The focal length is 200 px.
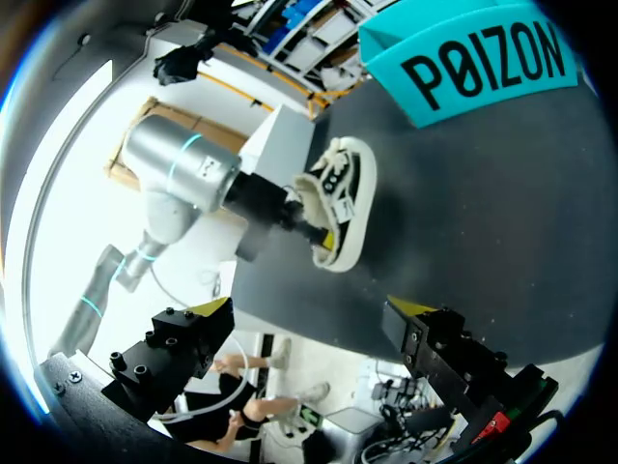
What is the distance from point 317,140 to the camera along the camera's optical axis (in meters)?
0.59

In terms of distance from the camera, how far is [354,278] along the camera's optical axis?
31.4 centimetres

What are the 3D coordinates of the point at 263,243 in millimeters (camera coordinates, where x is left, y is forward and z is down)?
(63, 276, 19)

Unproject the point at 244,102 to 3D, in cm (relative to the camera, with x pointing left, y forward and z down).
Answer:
(70.4, 185.2, -137.4)

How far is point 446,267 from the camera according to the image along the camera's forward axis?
204mm

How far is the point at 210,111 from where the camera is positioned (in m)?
1.62

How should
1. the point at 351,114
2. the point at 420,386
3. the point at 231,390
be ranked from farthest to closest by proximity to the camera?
1. the point at 231,390
2. the point at 420,386
3. the point at 351,114

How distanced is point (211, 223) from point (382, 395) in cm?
163.9

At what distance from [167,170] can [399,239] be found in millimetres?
334

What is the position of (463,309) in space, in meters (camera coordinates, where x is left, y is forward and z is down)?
(-0.173, 0.168, 0.091)

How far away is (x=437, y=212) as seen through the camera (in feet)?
0.77

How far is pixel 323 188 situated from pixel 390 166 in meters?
0.13

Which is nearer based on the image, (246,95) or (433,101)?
(433,101)

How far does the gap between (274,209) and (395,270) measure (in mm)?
185

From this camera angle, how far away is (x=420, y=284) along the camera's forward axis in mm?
225

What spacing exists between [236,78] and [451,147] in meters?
2.37

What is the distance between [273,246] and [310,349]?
1.11 metres

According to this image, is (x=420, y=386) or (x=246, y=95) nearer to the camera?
(x=420, y=386)

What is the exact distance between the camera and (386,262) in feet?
0.91

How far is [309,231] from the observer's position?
311 mm

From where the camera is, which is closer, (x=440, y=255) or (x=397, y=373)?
(x=440, y=255)

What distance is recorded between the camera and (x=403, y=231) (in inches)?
10.69

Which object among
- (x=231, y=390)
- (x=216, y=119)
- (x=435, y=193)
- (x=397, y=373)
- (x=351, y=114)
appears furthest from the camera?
(x=216, y=119)
